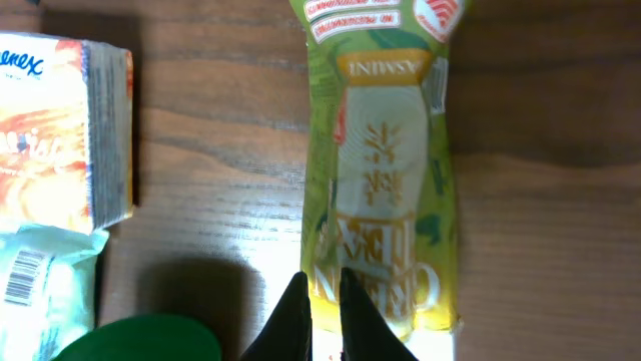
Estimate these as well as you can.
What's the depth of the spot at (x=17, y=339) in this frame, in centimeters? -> Around 14.6 centimeters.
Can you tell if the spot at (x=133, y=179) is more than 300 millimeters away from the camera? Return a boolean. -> False
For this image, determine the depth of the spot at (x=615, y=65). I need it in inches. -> Around 4.5 inches.
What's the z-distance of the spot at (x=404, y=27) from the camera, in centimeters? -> Around 8.7 centimeters.
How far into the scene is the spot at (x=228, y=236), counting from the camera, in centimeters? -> Around 15.0 centimeters.
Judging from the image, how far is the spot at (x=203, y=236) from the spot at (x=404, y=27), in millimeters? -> Around 120 millimeters.
